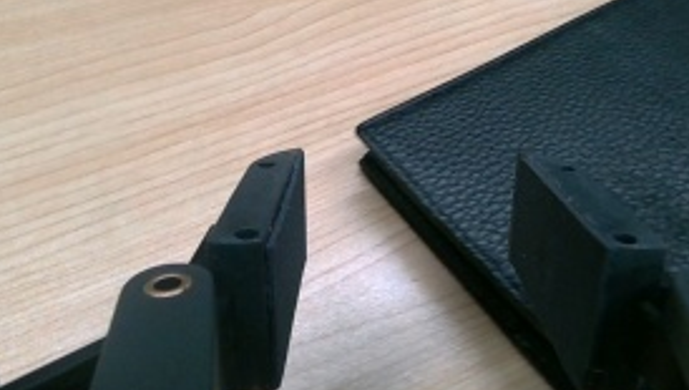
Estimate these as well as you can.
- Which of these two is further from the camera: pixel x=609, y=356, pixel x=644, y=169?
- Pixel x=644, y=169
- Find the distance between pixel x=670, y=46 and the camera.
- 18.4 centimeters
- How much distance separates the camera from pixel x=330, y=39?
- 20.6 centimeters
